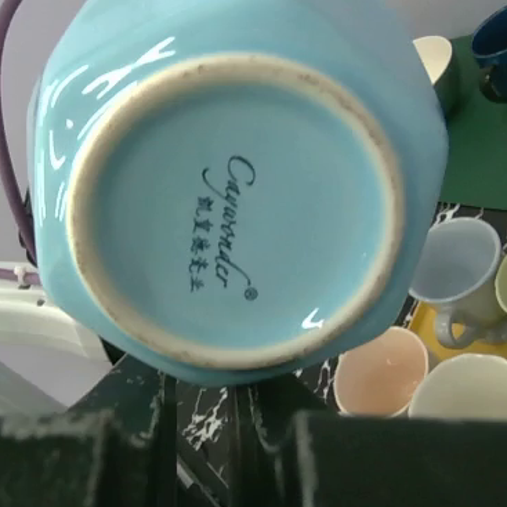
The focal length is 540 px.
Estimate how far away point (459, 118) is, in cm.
70.3
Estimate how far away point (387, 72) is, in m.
0.083
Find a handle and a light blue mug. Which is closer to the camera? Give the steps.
Handle: at (446, 319), depth ≈ 43.3 cm
Light blue mug: at (241, 147), depth ≈ 8.0 cm
Comparison: 8.0 < 43.3
Closer to the camera: light blue mug
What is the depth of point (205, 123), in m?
0.078
